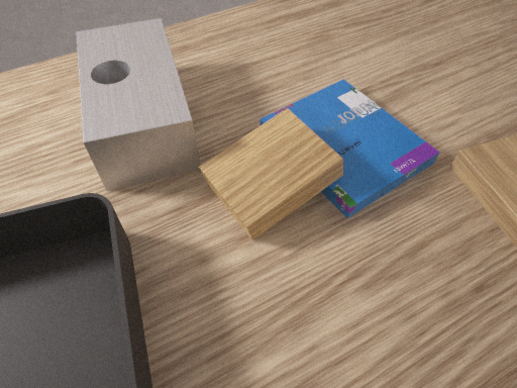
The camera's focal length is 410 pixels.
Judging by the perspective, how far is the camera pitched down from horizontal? 53°
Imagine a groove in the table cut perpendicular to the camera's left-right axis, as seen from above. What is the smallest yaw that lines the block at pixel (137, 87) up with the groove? 17°
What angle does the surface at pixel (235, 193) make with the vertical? 79°
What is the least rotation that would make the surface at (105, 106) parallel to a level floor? 0°
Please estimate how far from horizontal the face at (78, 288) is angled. 0°
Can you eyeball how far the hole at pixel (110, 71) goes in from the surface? 20 mm
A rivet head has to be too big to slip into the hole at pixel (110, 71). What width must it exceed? 34 mm
